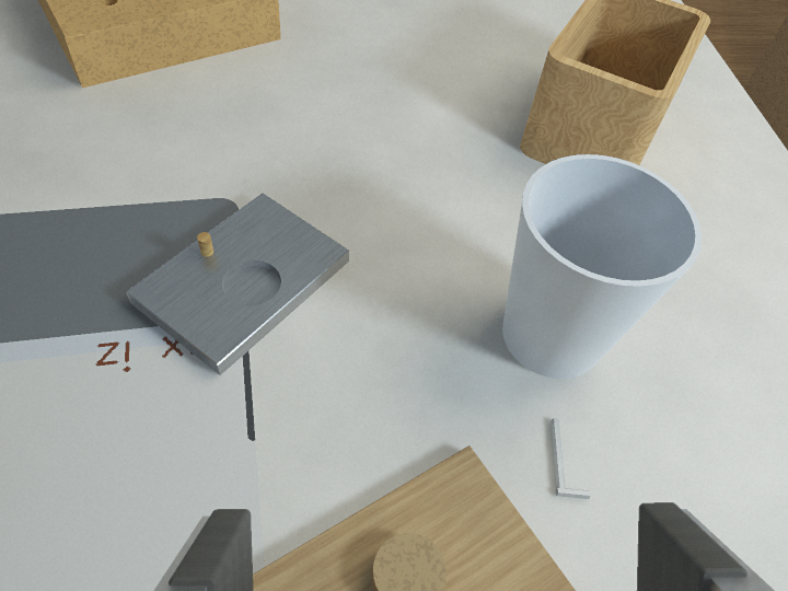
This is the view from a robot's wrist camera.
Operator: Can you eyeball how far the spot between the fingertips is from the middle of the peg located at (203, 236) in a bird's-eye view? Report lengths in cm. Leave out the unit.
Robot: 24
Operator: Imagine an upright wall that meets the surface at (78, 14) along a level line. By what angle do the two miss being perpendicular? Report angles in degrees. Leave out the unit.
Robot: 0
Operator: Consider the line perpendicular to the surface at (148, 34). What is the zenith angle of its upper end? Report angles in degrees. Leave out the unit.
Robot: 90
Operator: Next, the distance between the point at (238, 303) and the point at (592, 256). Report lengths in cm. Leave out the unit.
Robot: 21
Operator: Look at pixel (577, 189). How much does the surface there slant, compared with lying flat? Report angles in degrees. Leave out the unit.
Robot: 83
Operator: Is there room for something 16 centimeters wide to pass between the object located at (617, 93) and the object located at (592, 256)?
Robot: Nope.
